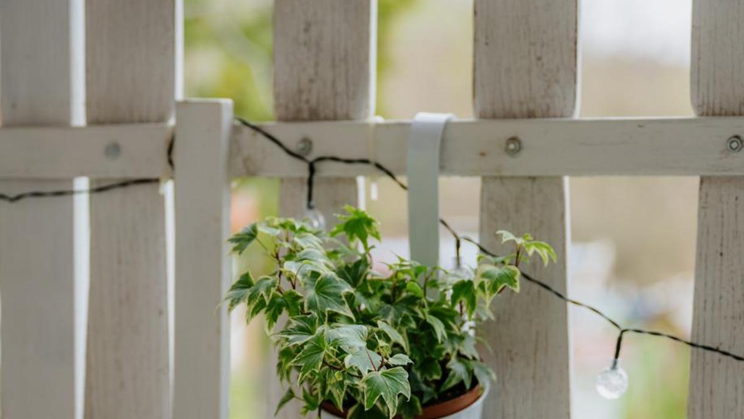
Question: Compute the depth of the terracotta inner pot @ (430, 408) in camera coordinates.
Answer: roughly 1.062 metres

